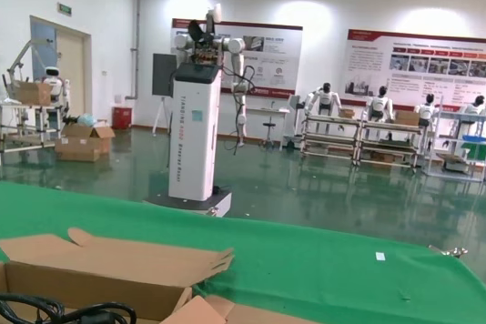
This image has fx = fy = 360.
- Does the box near column 30, row 93 measure wider than 0.2 meters across? Reply YES or NO.
= YES.
